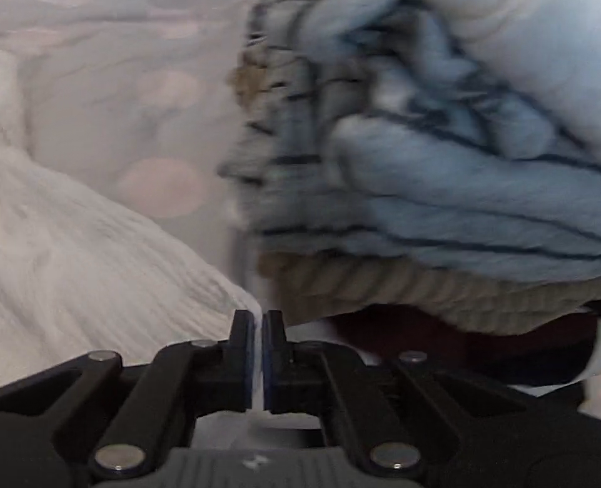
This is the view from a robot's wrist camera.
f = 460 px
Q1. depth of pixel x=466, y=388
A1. 8.1 centimetres

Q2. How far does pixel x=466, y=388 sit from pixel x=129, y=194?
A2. 32.0 centimetres

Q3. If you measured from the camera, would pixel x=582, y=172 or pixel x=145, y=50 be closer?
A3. Pixel x=582, y=172

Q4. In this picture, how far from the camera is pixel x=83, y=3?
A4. 50.2 centimetres

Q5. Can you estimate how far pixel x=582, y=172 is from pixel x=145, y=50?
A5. 47.5 centimetres

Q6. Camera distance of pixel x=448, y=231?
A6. 16.0 centimetres

